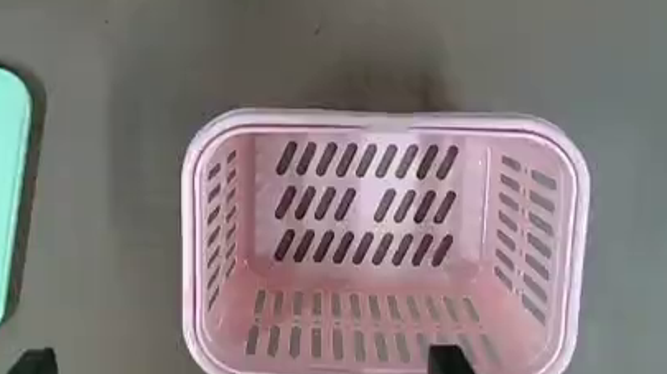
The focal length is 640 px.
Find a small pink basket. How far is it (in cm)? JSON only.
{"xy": [353, 241], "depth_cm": 59.2}
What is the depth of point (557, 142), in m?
0.43
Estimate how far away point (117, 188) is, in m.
0.60
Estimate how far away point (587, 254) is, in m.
0.58
